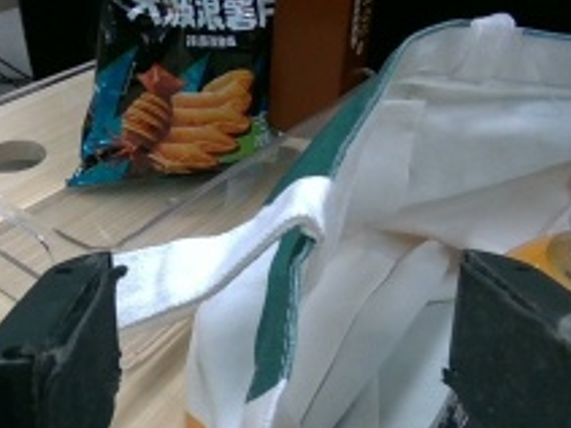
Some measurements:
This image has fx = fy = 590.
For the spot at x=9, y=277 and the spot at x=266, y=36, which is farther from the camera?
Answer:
spot at x=266, y=36
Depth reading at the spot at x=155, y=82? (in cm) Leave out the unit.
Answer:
34.9
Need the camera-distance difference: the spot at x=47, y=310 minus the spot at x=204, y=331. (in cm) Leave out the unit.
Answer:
-11.9
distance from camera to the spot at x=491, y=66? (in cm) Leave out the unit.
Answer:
29.1
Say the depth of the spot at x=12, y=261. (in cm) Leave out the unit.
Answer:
33.2
